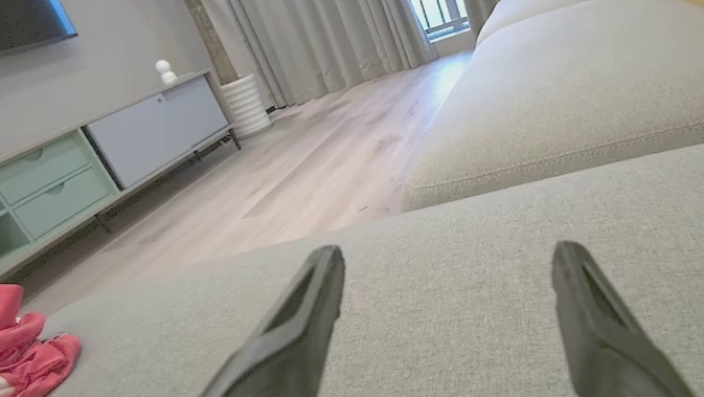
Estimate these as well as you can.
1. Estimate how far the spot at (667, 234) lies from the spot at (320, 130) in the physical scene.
In the real scene, the spot at (320, 130) and the spot at (667, 234) are separated by 109.1 in, point to point.
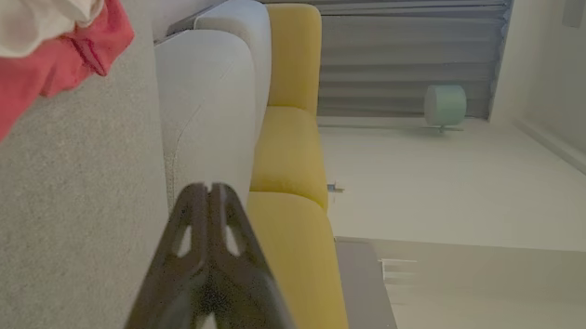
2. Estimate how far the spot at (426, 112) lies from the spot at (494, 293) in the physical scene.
In the real scene, the spot at (494, 293) and the spot at (426, 112) are separated by 63.3 in, point to point.
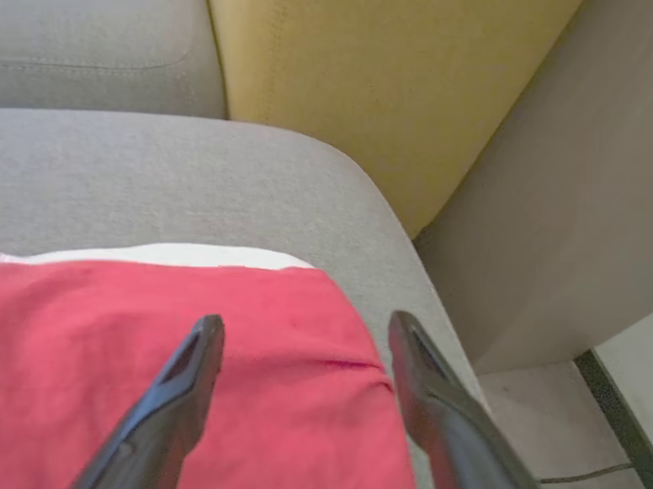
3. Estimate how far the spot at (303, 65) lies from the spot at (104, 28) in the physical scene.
In the real scene, the spot at (104, 28) and the spot at (303, 65) are separated by 8.3 in, point to point.
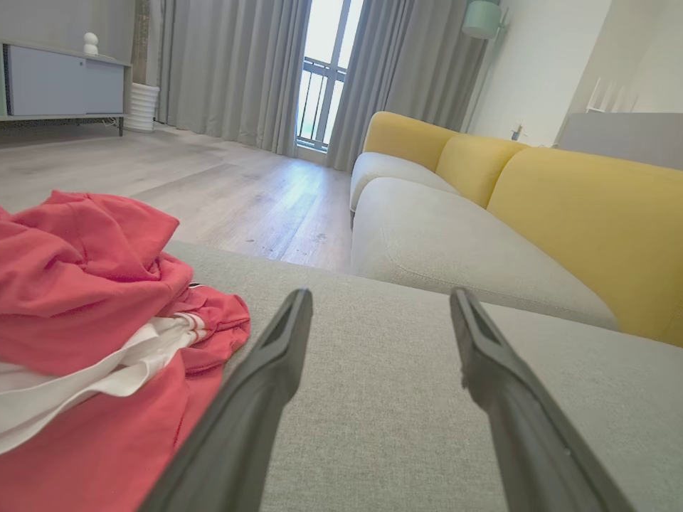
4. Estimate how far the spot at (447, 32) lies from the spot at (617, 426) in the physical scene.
In the real scene, the spot at (617, 426) and the spot at (447, 32) are separated by 153.0 in, point to point.
